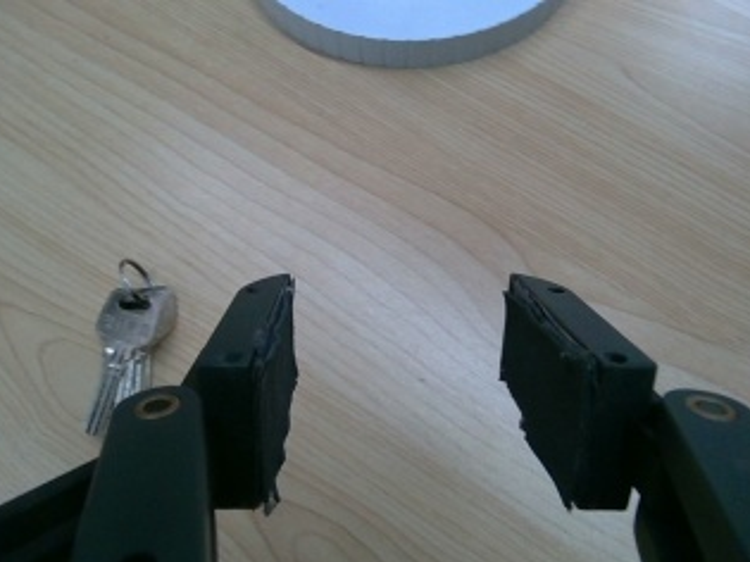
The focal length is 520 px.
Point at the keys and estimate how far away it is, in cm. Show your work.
Position in the image: (129, 341)
Edges: (90, 434), (152, 284)
Span in the image = sqrt((152 - 90)^2 + (434 - 284)^2) = 162 px
True span: about 5.7 cm
Distance from the camera = focal length * true span / span in the image = 520 * 5.7 / 162 = 18.3 cm
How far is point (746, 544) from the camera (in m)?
0.047
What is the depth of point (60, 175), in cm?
22.2
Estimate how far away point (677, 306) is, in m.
0.186
